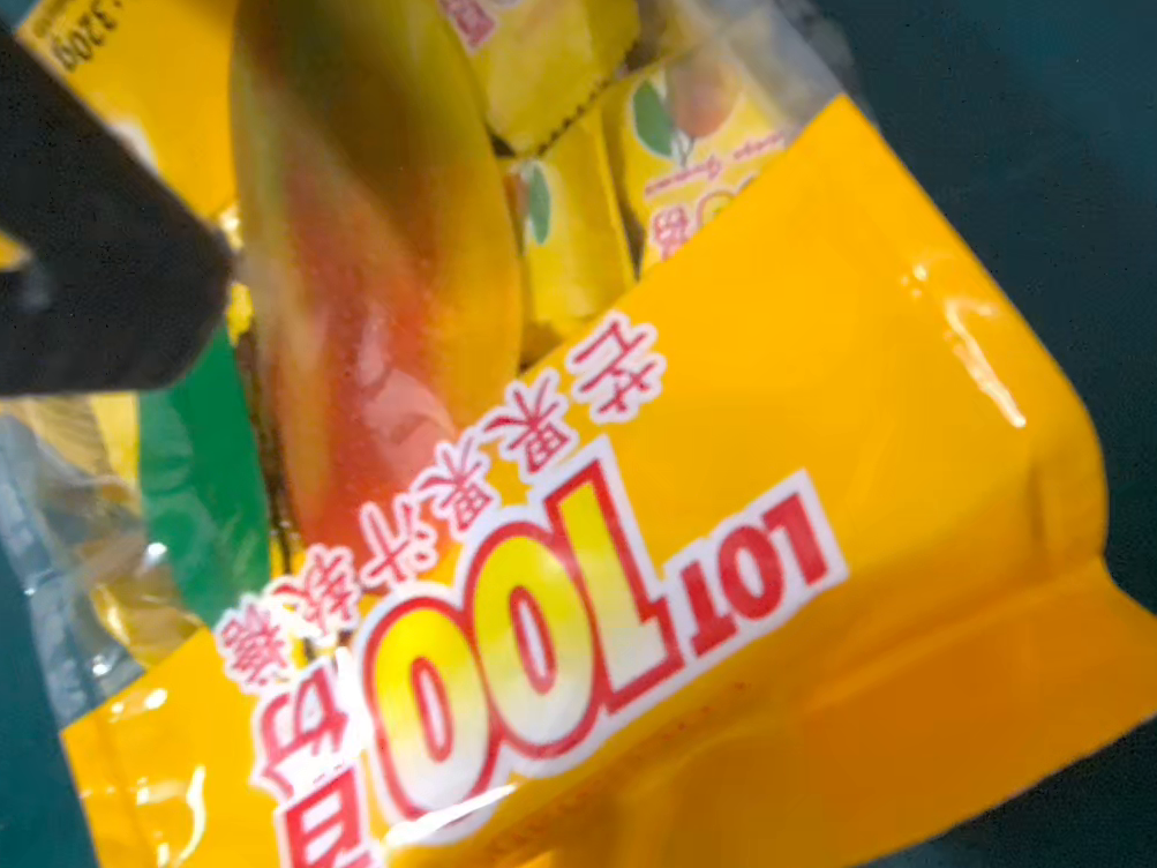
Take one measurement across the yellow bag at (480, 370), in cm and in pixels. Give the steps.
Actual size ≈ 13.5 cm
Edges: (27, 588), (902, 168)
Size in the image = sqrt((902 - 27)^2 + (588 - 168)^2) = 971 px
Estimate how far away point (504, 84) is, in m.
0.10
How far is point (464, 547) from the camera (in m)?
0.10
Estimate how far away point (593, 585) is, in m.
0.09
